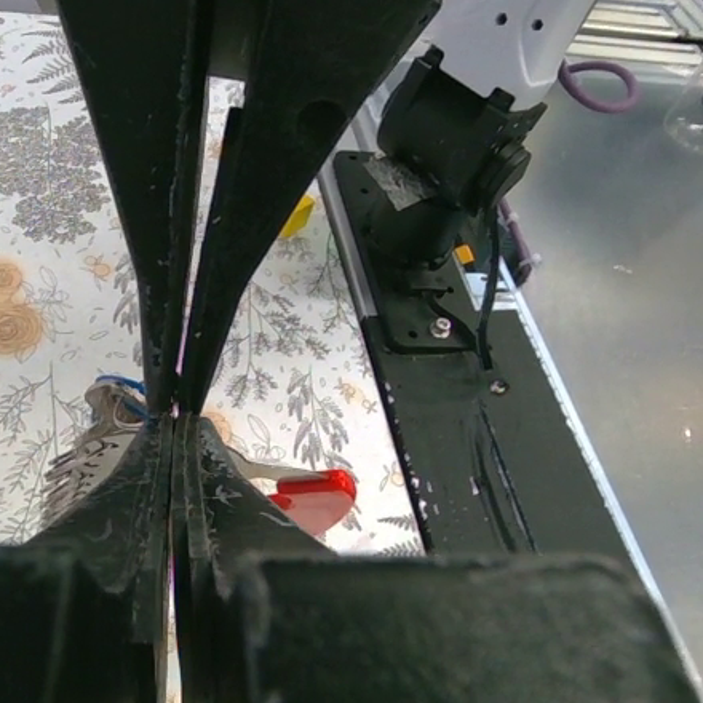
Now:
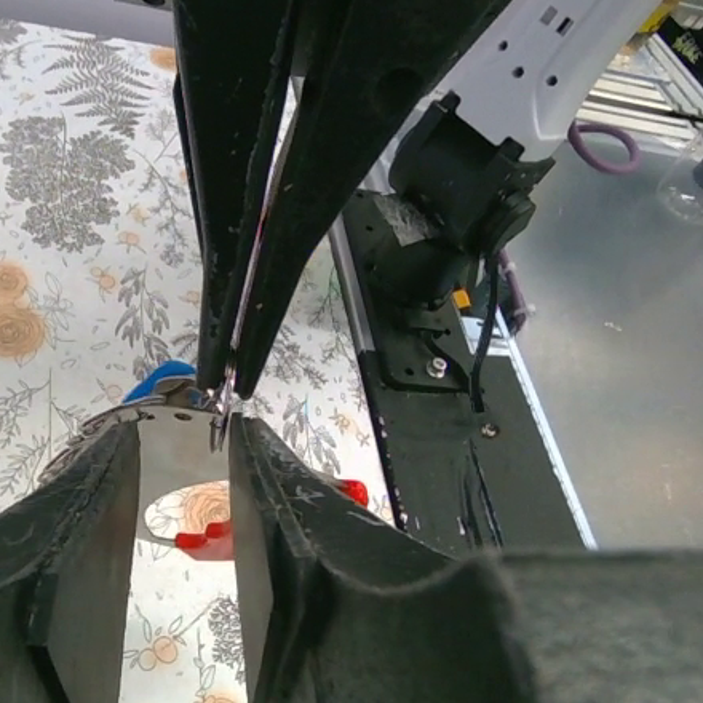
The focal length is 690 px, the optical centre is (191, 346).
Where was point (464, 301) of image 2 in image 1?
[467, 256]
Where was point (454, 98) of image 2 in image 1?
[437, 52]
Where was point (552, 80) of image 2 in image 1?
[537, 24]
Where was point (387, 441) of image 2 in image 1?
[394, 406]
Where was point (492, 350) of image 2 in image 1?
[498, 305]
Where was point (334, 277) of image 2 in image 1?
[332, 243]
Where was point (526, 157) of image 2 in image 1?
[517, 106]
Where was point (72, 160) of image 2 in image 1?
[59, 149]
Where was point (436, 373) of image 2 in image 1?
[441, 333]
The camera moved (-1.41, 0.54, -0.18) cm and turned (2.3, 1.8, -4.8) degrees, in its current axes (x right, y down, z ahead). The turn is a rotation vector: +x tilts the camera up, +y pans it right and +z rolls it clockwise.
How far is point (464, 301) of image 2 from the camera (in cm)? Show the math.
In image 1: (467, 256)
Lens distortion: small
With the camera's turn undone = (467, 256) rotated by (-2.3, -1.8, 4.8) degrees = (446, 307)
Shift in x = 446 - 464 = -18 px
Pixels from centre = 446 - 191 = 255 px
Depth = (focal length · move right - pixels from centre · move ahead) / shift = (690 · (-1.41) - 255 · (-0.18)) / (-18) = (-972.9 - (-45.9)) / (-18) = -927 / (-18) = 51.5 cm
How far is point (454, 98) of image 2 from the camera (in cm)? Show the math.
In image 1: (437, 52)
Lens distortion: small
With the camera's turn undone = (437, 52) rotated by (-2.3, -1.8, 4.8) degrees = (431, 107)
Shift in x = 431 - 454 = -23 px
Pixels from centre = 431 - 191 = 240 px
Depth = (focal length · move right - pixels from centre · move ahead) / shift = (690 · (-1.41) - 240 · (-0.18)) / (-23) = (-972.9 - (-43.2)) / (-23) = -929.7 / (-23) = 40.4 cm
